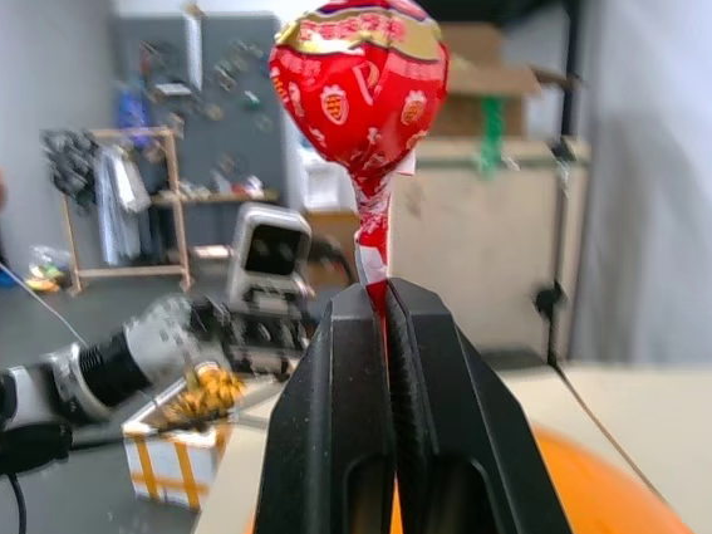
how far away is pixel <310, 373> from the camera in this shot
About 2.6in.
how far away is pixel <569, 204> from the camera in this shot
About 42.2in.
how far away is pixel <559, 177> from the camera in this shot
About 41.6in.
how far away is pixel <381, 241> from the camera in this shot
About 3.9in.
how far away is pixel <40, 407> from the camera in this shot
About 13.7in.
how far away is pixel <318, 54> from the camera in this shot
About 3.7in.
